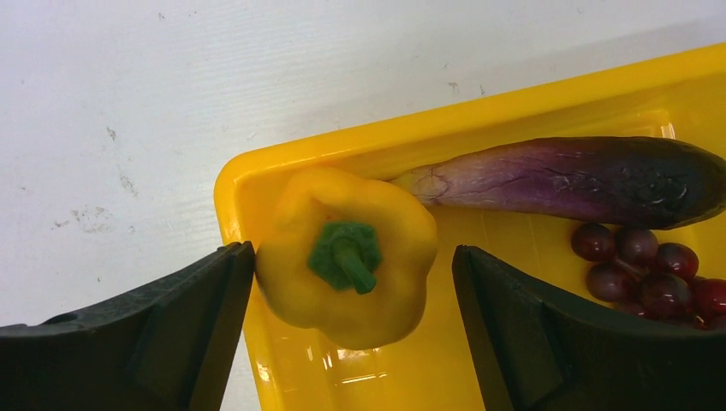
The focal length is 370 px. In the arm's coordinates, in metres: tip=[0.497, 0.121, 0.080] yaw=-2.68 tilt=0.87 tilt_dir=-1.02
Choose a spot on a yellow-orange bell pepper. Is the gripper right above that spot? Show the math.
Yellow-orange bell pepper: pixel (346, 250)
Spot straight below the gripper: (352, 250)
Error right in the image ≈ -0.001 m
Error up in the image ≈ 0.002 m
Image right, in the arm's axes = (cos(yaw), sin(yaw)) = (cos(-2.68), sin(-2.68)) = (-0.895, -0.445)
Image up, in the arm's axes = (-sin(yaw), cos(yaw)) = (0.445, -0.895)
Move = error right × image right + error up × image up = -0.001 × (-0.895, -0.445) + 0.002 × (0.445, -0.895) = (0.002, -0.001) m
Goal = tip + move = (0.497, 0.121) + (0.002, -0.001) = (0.499, 0.120) m
Length of the move = √(0.002² + (-0.001)²) = 0.002 m
Lined up (within 0.02 m)? 0.002 < 0.02, so yes
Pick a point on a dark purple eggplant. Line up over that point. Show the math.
Dark purple eggplant: pixel (633, 181)
Spot straight below the gripper: (352, 250)
Error right in the image ≈ 0.123 m
Error up in the image ≈ 0.029 m
Image right, in the arm's axes = (cos(yaw), sin(yaw)) = (cos(-2.68), sin(-2.68)) = (-0.895, -0.445)
Image up, in the arm's axes = (-sin(yaw), cos(yaw)) = (0.445, -0.895)
Move = error right × image right + error up × image up = 0.123 × (-0.895, -0.445) + 0.029 × (0.445, -0.895) = (-0.097, -0.081) m
Goal = tip + move = (0.497, 0.121) + (-0.097, -0.081) = (0.400, 0.040) m
Length of the move = √((-0.097)² + (-0.081)²) = 0.126 m
Lined up to begin with (within 0.02 m)? 0.126 ≥ 0.02, so no
